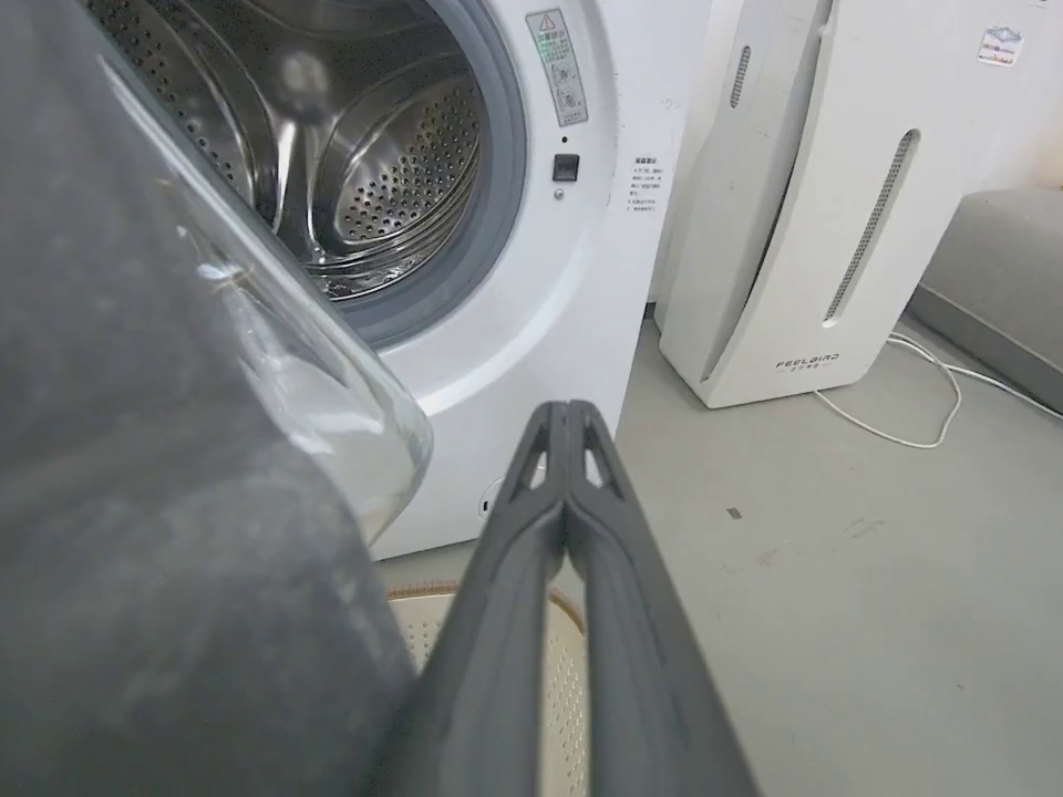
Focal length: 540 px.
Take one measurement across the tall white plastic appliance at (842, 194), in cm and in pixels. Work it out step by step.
Real span ≈ 39.8 cm
Endpoints: (705, 144), (942, 232)
Span in pixels = √((942 − 705)² + (232 − 144)²) = 253 px
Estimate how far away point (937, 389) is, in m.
1.139
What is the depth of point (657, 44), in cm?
39.1
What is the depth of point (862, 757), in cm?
55.1
